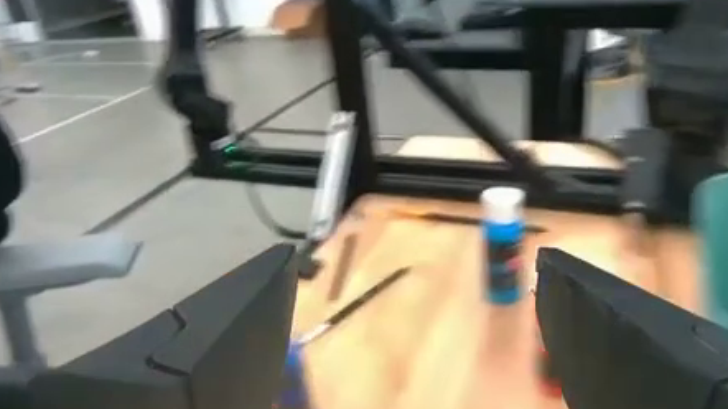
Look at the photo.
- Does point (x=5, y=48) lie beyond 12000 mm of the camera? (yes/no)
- no
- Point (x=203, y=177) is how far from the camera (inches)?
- 30.4 in
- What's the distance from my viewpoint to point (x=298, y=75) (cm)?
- 437.5 cm
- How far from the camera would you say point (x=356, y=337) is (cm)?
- 45.3 cm
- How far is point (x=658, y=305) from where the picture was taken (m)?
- 0.077 m
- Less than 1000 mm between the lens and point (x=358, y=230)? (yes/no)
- yes
